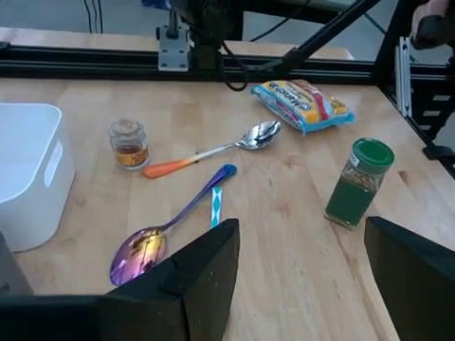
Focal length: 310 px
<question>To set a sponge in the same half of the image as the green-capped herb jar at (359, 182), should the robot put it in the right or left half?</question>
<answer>right</answer>
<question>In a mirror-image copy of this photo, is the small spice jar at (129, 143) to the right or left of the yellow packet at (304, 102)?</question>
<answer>right</answer>
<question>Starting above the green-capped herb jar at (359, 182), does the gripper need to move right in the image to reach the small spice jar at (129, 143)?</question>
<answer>no</answer>
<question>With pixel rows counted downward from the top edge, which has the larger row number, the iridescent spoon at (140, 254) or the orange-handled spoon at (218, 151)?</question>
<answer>the iridescent spoon</answer>
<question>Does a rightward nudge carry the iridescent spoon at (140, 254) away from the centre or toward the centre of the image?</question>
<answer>toward the centre</answer>
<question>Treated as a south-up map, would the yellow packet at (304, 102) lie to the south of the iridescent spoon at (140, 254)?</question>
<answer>yes</answer>
